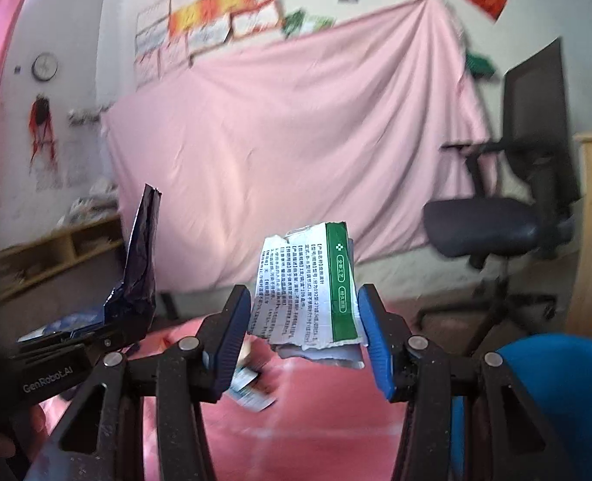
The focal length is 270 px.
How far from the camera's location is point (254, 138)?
1114mm

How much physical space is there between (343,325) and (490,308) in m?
0.86

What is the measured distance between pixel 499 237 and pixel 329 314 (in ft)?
1.88

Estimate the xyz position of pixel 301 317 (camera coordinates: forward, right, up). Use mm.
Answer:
(112, 2, -33)

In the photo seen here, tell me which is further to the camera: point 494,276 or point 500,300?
point 494,276

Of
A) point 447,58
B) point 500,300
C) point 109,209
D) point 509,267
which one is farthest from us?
point 109,209

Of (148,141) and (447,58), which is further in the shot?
(148,141)

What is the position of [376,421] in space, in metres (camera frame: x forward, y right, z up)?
(0.169, 0.063, -0.146)

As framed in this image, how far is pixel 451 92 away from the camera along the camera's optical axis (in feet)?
2.83

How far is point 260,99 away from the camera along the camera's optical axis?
1062 mm

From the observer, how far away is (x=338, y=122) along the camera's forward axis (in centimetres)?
102.7

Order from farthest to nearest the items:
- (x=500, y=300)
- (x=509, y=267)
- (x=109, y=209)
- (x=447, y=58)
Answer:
(x=109, y=209) > (x=509, y=267) > (x=447, y=58) > (x=500, y=300)

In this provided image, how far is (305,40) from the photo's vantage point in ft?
3.11

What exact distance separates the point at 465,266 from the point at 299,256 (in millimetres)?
1289

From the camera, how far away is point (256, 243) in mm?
1232

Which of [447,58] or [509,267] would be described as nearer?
[447,58]

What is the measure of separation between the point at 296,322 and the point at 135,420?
0.08 metres

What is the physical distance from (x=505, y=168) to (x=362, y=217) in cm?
73.5

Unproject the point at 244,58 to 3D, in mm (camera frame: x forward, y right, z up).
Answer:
(1020, -247, 850)

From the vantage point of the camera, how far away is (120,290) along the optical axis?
0.15 meters

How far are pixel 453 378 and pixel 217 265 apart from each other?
4.275 ft

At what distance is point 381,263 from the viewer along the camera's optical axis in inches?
47.16

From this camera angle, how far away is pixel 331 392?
0.22m
